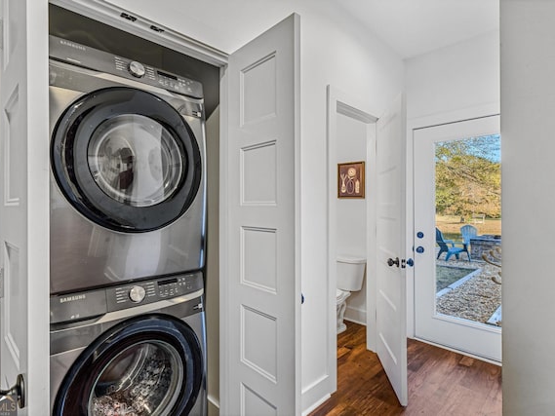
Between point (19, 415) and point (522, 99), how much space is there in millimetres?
1054

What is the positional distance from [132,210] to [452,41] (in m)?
3.07

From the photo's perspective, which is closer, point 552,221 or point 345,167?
point 552,221

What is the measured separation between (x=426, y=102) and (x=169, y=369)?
310 centimetres

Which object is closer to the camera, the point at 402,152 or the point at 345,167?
the point at 402,152

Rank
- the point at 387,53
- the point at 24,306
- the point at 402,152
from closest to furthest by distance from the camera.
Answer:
the point at 24,306 → the point at 402,152 → the point at 387,53

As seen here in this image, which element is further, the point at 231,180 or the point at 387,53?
the point at 387,53

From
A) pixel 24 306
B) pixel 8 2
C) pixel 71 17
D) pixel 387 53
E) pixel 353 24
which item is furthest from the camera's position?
pixel 387 53

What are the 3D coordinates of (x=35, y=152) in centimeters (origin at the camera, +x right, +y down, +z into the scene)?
(-51, -12, 62)

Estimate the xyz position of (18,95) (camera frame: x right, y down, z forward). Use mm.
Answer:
(-620, -268, 697)

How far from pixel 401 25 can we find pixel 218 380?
2980 millimetres

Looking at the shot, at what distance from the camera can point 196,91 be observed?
5.00 feet

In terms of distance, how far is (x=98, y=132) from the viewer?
115 cm

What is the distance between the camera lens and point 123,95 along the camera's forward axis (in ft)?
3.99

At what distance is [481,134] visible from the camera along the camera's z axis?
8.88 feet

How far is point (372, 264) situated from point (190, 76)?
219 cm

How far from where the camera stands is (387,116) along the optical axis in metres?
2.36

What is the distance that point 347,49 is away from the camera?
7.65ft

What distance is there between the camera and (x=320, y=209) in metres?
2.07

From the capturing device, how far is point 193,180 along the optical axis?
57.5 inches

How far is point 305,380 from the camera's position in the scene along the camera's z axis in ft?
6.30

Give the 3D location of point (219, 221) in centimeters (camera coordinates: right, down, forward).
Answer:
(-31, 7, 160)

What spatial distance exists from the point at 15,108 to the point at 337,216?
3.09 m
